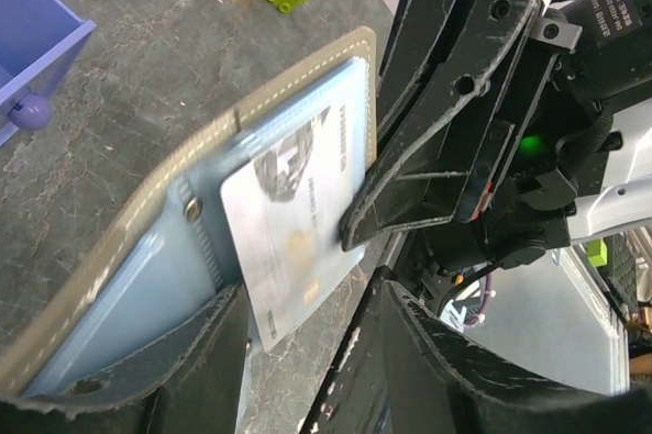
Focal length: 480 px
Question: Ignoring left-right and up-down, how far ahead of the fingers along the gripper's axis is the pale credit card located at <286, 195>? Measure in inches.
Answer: ~0.7 inches

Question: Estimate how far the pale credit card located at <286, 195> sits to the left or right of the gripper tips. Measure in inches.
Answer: Left by 0.3 inches

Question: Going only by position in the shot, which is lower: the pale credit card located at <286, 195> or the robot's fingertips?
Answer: The robot's fingertips

